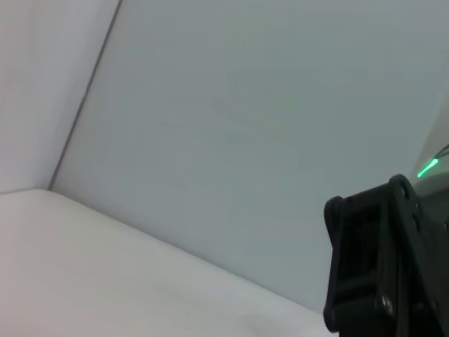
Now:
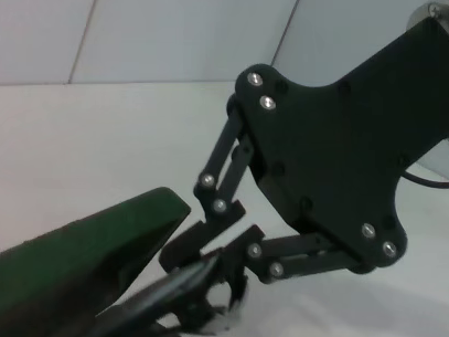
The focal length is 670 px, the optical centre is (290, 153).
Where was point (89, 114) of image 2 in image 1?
out of view
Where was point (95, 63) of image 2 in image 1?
out of view
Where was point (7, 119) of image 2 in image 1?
out of view
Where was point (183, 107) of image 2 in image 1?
out of view
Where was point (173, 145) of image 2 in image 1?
out of view
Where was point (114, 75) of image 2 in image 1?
out of view
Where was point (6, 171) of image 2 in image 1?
out of view
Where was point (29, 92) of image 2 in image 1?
out of view
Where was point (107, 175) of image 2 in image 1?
out of view
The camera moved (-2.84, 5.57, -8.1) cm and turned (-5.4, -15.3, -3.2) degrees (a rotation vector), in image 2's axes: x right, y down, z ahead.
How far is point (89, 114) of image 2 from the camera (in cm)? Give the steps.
Match in image 1: out of view, so can't triangulate
Depth ≈ 56.3 cm
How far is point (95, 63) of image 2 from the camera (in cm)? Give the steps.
Match in image 1: out of view, so can't triangulate
Depth ≈ 61.8 cm
